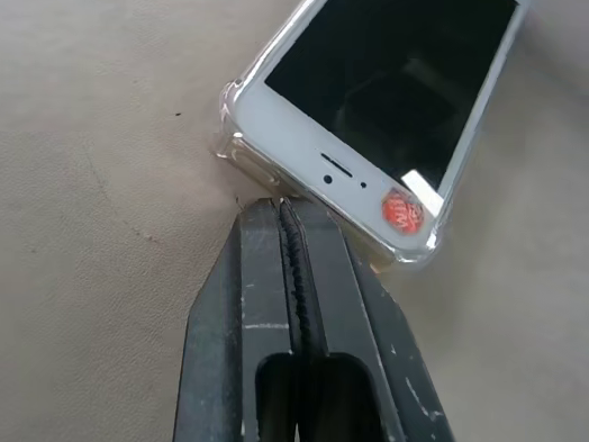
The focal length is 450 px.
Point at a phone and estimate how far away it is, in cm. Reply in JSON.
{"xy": [361, 104], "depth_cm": 11.2}
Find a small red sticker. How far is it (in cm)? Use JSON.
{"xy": [402, 213], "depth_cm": 10.6}
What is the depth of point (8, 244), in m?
0.089
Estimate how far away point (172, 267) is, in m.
0.096
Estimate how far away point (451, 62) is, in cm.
12.5
